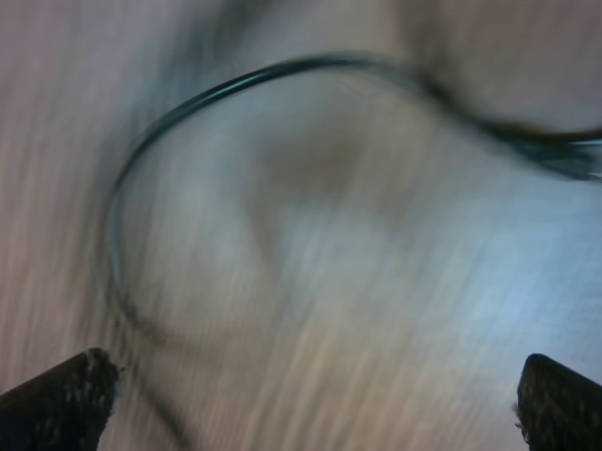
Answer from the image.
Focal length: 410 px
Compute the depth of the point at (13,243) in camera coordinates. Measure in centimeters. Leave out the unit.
19.2
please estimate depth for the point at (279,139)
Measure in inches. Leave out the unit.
6.4
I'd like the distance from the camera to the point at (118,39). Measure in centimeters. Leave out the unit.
15.6
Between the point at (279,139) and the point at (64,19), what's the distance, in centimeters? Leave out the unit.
9.1
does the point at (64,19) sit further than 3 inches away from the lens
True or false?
true
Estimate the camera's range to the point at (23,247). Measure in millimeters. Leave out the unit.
192
